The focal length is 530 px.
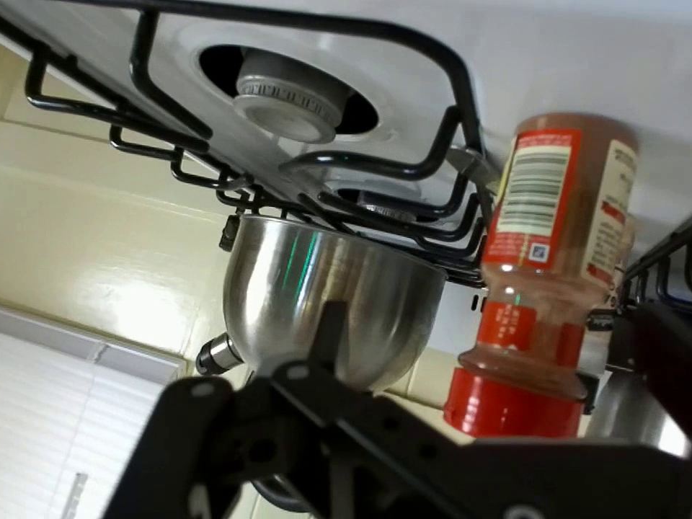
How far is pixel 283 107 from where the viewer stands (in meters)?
0.280

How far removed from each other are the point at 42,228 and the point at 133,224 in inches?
9.11

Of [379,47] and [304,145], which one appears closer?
[379,47]

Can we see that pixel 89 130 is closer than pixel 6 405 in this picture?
No

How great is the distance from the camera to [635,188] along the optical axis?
8.73 inches

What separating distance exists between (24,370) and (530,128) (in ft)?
3.725

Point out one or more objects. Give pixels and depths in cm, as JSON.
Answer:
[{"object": "grates", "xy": [370, 28], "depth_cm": 16.3}, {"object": "red-capped jar", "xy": [546, 237], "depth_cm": 16.9}]

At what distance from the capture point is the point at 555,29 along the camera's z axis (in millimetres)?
134

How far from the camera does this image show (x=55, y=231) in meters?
1.172

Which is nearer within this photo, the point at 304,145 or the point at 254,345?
the point at 304,145

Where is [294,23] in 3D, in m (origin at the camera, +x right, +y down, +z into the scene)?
(-0.016, -0.077, 0.174)

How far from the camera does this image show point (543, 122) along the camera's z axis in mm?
180

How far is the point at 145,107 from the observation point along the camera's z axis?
0.362m

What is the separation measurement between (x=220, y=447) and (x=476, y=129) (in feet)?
0.536

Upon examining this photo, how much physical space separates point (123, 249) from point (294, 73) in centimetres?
93.0

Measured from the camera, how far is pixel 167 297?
1.038 metres

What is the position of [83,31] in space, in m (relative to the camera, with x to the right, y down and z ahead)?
(-0.126, -0.110, 0.267)

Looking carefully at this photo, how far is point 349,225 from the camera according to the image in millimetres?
408
